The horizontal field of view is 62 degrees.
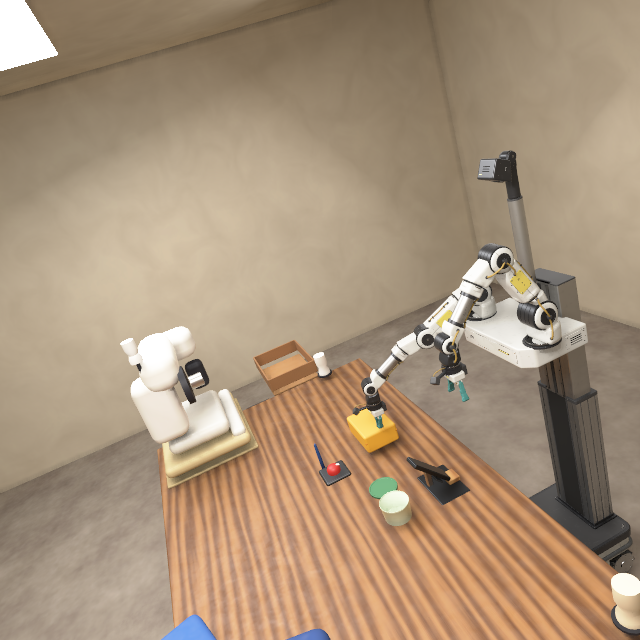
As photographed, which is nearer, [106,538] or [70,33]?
[70,33]

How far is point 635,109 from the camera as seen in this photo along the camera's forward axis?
133.08 inches

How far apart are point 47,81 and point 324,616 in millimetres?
4168

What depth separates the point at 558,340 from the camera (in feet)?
5.915

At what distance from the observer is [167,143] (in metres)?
4.458

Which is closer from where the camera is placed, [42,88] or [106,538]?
[106,538]

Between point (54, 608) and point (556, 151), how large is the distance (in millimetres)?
4696

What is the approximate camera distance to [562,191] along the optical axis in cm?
424.5

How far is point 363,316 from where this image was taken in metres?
5.481

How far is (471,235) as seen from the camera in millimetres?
5648

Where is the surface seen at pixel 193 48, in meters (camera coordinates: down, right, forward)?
(-2.210, -1.030, 4.337)

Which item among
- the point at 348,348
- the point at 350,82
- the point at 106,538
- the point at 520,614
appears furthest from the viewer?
the point at 348,348

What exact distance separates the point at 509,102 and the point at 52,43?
11.109 feet

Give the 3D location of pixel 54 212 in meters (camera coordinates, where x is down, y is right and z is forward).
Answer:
(-0.871, -2.152, 4.319)

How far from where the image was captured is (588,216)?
4097mm

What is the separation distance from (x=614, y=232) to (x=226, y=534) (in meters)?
3.443

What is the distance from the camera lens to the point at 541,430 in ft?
11.034

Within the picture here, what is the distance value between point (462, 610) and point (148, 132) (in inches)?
162.59

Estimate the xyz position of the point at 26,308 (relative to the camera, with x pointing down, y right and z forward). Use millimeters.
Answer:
(-96, -2444, 4436)

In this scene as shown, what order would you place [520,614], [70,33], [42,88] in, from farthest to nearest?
[42,88], [70,33], [520,614]

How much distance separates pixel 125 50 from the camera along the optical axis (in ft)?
12.690

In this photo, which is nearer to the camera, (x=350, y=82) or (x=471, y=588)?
(x=471, y=588)

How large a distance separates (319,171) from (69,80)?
2151 mm
